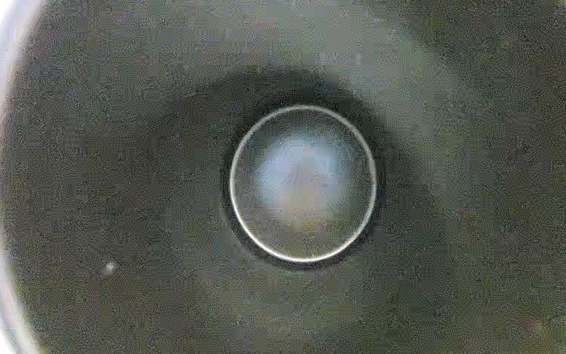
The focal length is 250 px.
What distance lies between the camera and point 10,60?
1.20 inches

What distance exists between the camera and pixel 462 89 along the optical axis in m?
0.038

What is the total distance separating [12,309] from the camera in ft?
0.091

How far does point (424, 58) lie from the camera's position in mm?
40

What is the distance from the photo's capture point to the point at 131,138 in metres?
0.042

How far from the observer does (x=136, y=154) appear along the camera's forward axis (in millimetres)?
44

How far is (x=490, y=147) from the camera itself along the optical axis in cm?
3.6

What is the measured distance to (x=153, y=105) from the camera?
1.72 inches

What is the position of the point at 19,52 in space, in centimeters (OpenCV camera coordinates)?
(-2.9, -1.3, 3.1)

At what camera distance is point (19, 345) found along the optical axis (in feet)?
0.089

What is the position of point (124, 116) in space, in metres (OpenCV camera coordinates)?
(-0.024, -0.008, 0.040)

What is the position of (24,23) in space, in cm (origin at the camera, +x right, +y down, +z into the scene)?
(-2.8, -1.6, 3.1)
